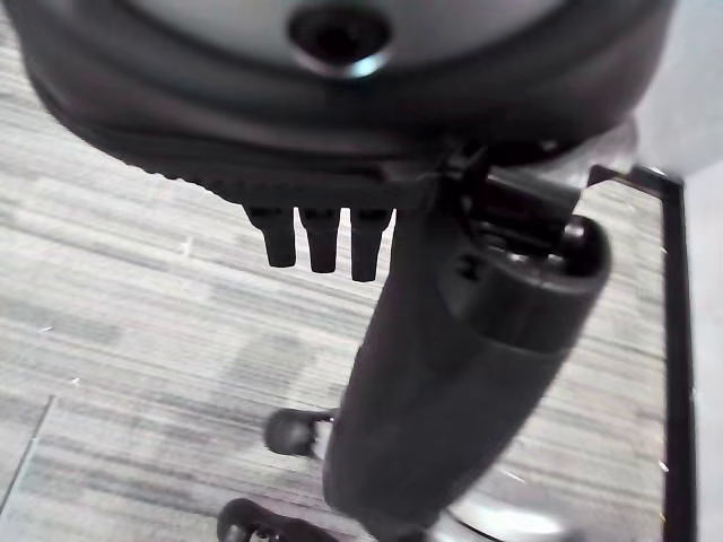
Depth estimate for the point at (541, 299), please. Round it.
It's roughly 6 cm from the lens.
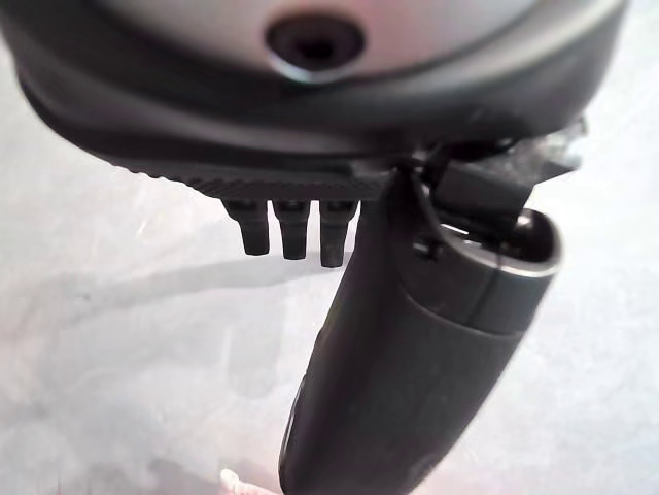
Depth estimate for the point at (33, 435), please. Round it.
It's roughly 40 cm from the lens.
